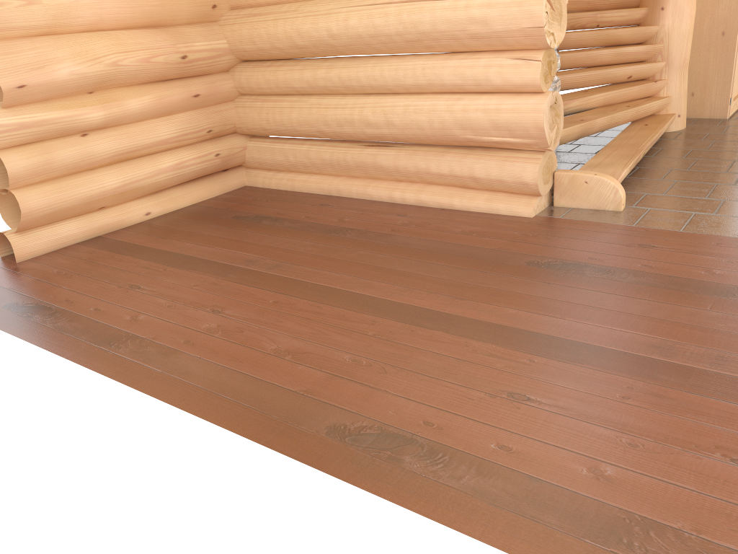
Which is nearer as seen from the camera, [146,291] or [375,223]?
[146,291]

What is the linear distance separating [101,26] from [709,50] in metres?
6.45

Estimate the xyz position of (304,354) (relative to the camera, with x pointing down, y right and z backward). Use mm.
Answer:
(378, -315, -3119)

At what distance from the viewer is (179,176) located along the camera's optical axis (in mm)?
5806

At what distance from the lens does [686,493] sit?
205cm

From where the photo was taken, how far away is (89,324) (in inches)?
144

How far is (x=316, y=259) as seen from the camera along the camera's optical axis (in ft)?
14.2

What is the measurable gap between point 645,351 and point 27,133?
4.40 metres

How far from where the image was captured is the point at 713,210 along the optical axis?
453 centimetres

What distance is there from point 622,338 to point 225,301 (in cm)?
219

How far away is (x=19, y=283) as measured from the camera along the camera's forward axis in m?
4.41

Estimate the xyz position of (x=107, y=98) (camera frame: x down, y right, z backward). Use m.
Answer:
(-1.44, -2.11, -5.16)

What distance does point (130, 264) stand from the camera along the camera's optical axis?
456 cm

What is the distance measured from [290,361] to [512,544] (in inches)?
57.7

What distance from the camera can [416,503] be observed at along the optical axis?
2.12m

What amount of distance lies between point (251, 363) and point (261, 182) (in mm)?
3552

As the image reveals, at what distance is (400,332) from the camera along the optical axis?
10.6 ft

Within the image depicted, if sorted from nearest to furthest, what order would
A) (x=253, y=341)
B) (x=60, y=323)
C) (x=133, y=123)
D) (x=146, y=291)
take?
1. (x=253, y=341)
2. (x=60, y=323)
3. (x=146, y=291)
4. (x=133, y=123)

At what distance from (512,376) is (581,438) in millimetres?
478

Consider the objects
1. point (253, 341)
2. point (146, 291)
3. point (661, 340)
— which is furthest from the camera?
point (146, 291)

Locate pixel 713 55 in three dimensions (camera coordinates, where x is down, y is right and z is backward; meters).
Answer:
(-2.53, 3.93, -7.30)

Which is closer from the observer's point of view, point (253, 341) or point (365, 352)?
point (365, 352)

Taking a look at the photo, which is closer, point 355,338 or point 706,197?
point 355,338
